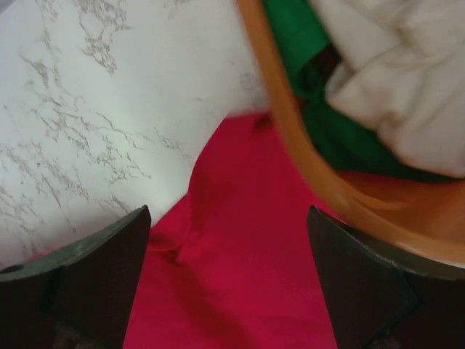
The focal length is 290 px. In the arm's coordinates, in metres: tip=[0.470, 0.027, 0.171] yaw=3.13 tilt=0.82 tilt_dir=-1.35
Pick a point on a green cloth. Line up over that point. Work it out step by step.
Green cloth: at (351, 147)
Going straight down, the gripper lands at: (262, 185)
Offset right in the picture ≈ 0.077 m
Offset up in the picture ≈ 0.037 m
Picture right, in the arm's axes = (cos(yaw), sin(yaw)) = (cos(3.13), sin(3.13)) = (-1.000, 0.012)
Picture up, in the arm's axes = (-sin(yaw), cos(yaw)) = (-0.012, -1.000)
Move = offset right × picture right + offset up × picture up = 0.077 × (-1.000, 0.012) + 0.037 × (-0.012, -1.000) = (-0.077, -0.036) m
Goal = tip + move = (0.470, 0.027) + (-0.077, -0.036) = (0.393, -0.009) m
Distance to move = √((-0.077)² + (-0.036)²) = 0.085 m
Lined up before the move (within 0.02 m)? 0.085 ≥ 0.02, so no
